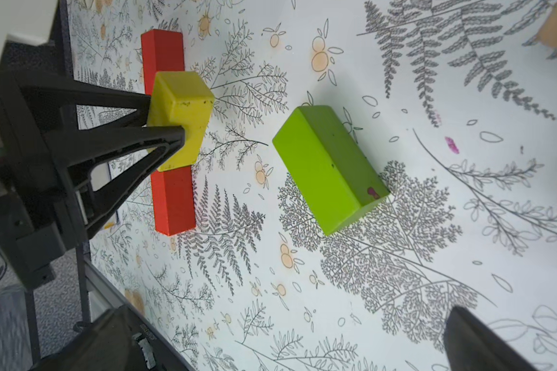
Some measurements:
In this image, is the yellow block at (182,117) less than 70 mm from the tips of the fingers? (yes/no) No
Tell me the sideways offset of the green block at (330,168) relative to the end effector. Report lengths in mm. 24 mm right
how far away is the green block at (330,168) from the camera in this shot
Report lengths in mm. 167 mm
